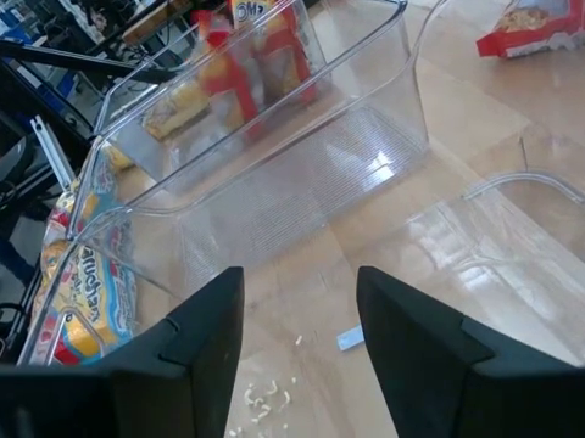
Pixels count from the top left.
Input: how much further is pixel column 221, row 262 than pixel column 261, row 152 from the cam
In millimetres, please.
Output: 55 mm.
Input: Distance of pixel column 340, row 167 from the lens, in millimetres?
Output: 254 mm.
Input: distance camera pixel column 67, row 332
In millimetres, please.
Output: 277 mm.
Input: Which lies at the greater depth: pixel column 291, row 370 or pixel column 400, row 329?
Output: Pixel column 291, row 370.
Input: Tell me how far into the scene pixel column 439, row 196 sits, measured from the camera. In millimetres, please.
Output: 247 mm.
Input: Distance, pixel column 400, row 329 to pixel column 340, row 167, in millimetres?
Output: 180 mm.
